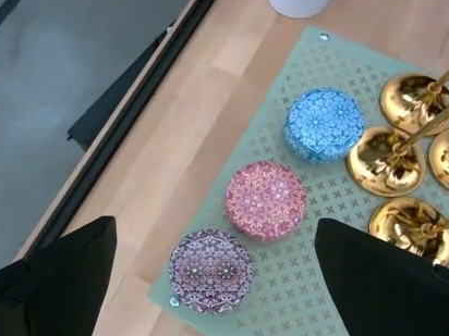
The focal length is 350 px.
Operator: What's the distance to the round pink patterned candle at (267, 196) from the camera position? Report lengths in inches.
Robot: 11.0
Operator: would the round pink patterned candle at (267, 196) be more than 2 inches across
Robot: yes
